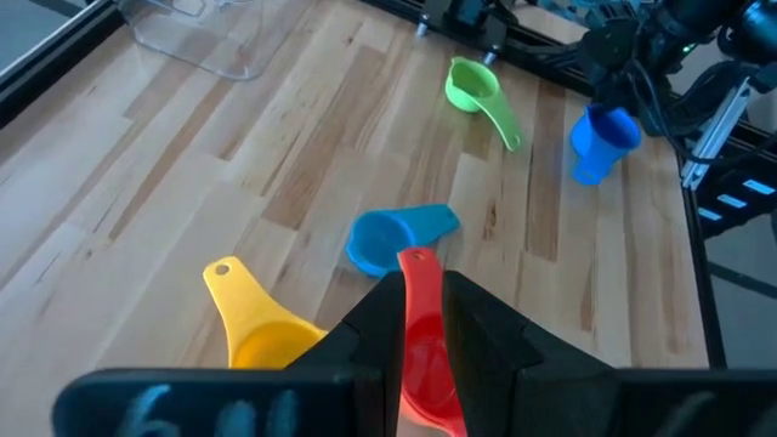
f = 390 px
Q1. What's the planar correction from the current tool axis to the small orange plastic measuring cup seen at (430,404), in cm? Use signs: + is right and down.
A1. 1.8, 16.2

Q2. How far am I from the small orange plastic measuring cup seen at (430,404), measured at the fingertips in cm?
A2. 20.3

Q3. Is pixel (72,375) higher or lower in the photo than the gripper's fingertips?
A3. lower

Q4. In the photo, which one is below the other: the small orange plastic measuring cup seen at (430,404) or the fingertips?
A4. the small orange plastic measuring cup seen at (430,404)

